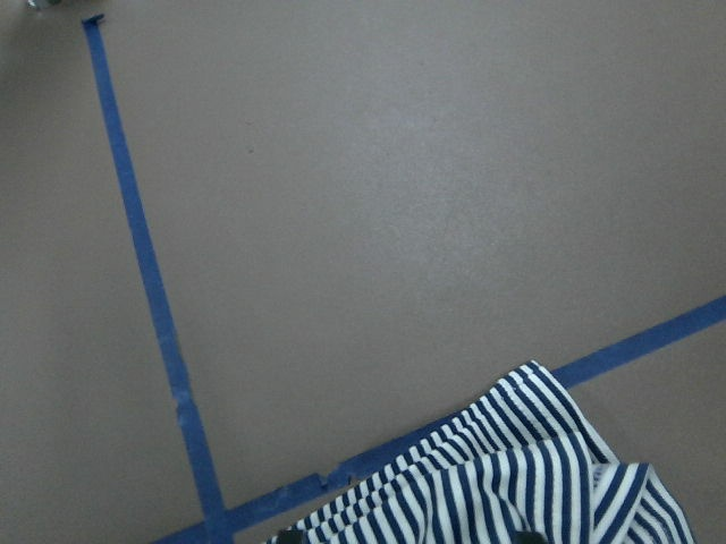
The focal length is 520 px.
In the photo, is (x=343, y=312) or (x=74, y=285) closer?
(x=343, y=312)

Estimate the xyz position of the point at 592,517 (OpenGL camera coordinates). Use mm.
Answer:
(88, -96, -203)

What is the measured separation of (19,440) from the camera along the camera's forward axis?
25.0 cm

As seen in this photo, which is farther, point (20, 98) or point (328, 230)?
point (20, 98)

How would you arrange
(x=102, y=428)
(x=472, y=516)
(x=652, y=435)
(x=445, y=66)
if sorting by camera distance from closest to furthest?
(x=472, y=516)
(x=652, y=435)
(x=102, y=428)
(x=445, y=66)

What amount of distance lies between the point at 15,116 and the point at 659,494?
1.364 feet

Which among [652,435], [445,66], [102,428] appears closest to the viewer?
[652,435]

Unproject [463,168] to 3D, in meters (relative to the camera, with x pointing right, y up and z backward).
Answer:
(0.055, 0.057, -0.291)

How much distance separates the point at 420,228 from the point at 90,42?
272mm

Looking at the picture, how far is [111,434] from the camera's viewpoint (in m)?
0.247

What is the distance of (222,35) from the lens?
0.353 metres

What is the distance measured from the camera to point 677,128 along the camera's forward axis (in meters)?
0.288

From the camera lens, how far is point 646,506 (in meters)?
0.207

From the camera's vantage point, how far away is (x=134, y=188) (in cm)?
30.7

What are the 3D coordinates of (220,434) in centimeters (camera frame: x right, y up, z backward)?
(-6.6, -7.6, -24.3)

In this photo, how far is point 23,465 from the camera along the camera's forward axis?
0.245m

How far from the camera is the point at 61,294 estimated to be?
0.281m

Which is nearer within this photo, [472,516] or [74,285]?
[472,516]

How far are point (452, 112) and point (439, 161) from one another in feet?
0.115

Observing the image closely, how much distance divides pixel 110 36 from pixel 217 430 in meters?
0.286

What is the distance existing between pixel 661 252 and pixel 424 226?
0.385 ft

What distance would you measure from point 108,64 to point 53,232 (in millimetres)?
129

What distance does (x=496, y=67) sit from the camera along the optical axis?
12.54 inches
